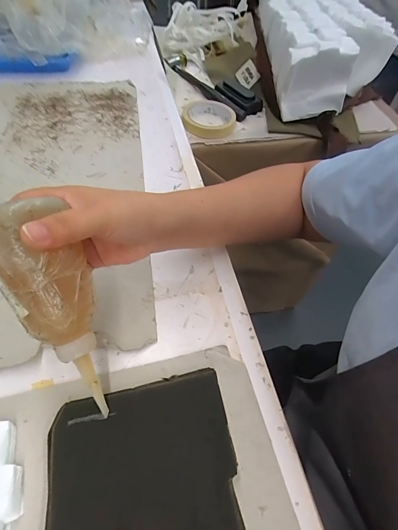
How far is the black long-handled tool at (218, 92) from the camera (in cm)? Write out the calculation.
Edges: (179, 58), (254, 114)
Actual span across the view ≈ 19.2 cm
Apparent span = √((254 - 179)² + (114 - 58)²) = 94 px
Focal length ≈ 300 px
Depth = focal length × actual span / apparent span = 300 × 19.2 / 94 = 61.3 cm
